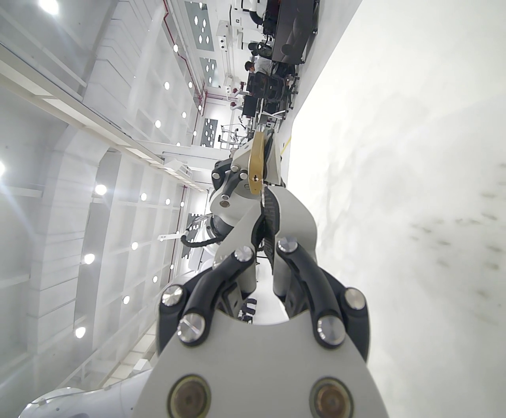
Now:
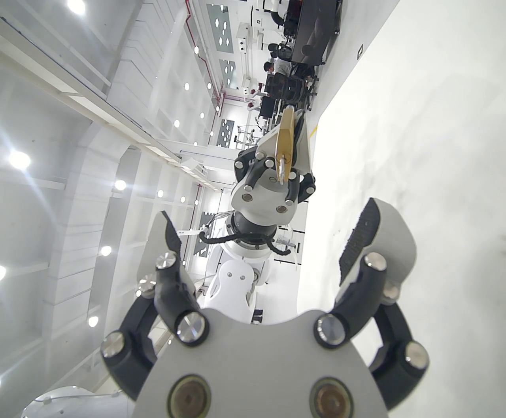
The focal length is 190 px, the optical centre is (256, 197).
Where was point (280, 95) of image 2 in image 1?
[262, 94]
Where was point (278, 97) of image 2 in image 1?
[261, 96]
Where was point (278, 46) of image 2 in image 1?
[258, 45]
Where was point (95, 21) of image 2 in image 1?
[69, 21]
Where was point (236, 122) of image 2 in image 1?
[220, 121]
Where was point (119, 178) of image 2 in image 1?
[99, 183]
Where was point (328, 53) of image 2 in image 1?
[307, 52]
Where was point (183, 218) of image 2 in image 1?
[169, 221]
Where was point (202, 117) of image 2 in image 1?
[184, 116]
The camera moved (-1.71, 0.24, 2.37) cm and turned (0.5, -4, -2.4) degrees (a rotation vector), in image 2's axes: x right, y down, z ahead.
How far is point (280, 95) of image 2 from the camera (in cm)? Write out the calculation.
Same point in image 1: (262, 94)
Lens distortion: small
Corrected for the turn = (262, 94) rotated by (-0.5, 4, 2.4) degrees = (280, 96)
Parallax in y = 96 - 95 = 1 px, too small to triangulate
Depth by eye ~ 410.4 cm
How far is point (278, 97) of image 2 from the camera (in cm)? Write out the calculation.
Same point in image 1: (261, 96)
Lens distortion: small
Corrected for the turn = (261, 96) rotated by (-0.5, 4, 2.4) degrees = (278, 98)
Parallax in y = 98 - 97 = 1 px, too small to triangulate
Depth by eye ~ 413.9 cm
